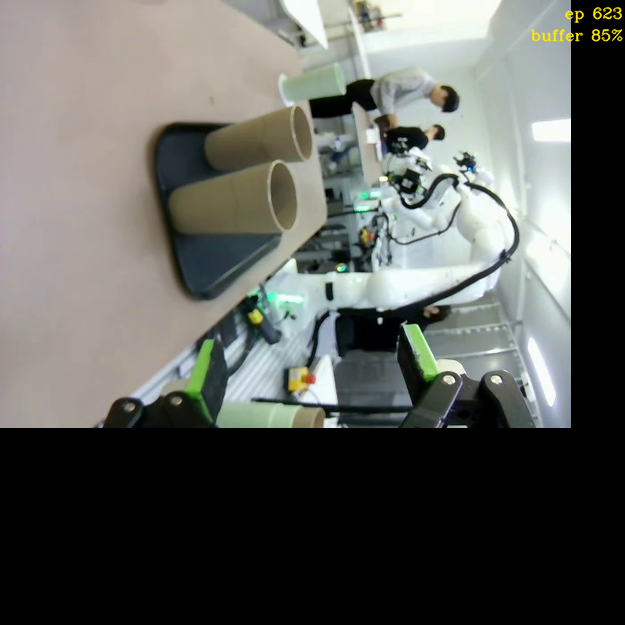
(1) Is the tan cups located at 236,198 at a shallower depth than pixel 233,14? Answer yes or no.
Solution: yes
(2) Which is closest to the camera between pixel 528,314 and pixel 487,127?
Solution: pixel 528,314
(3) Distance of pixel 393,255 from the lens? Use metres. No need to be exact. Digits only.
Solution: 2.4
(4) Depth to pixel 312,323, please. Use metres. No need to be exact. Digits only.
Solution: 1.0
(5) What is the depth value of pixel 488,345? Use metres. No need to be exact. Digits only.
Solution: 3.5
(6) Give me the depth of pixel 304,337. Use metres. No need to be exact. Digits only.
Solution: 1.2
